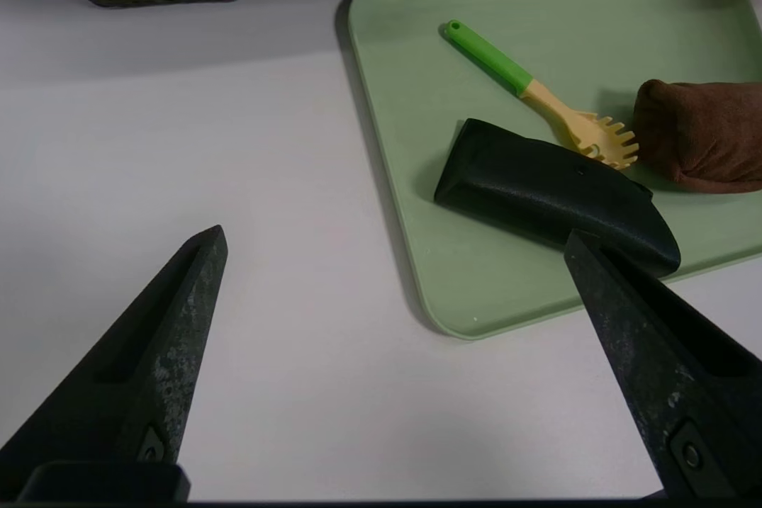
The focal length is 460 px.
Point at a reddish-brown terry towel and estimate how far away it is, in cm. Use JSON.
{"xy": [724, 133], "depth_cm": 31.2}
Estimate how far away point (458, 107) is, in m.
0.34
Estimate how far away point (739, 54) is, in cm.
41.8
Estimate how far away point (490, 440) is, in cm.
30.5
